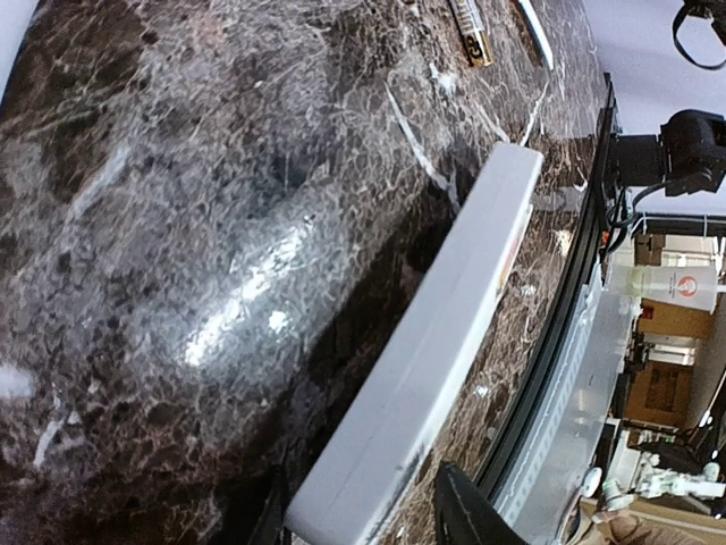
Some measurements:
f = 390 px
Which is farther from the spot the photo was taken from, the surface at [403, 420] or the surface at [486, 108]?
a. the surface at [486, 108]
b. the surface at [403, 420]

a

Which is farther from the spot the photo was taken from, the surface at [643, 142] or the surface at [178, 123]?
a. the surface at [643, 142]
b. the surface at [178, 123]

a

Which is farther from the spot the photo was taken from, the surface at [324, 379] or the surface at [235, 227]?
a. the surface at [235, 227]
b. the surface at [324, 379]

b

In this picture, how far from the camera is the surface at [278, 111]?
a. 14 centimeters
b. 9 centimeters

b

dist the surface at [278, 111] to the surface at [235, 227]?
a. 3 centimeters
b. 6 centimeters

a

